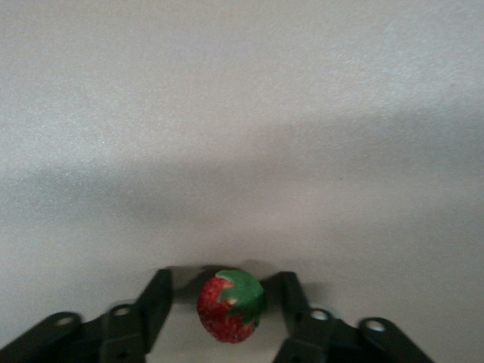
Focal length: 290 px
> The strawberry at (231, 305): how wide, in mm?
30 millimeters
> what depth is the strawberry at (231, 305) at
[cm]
12.9 centimeters
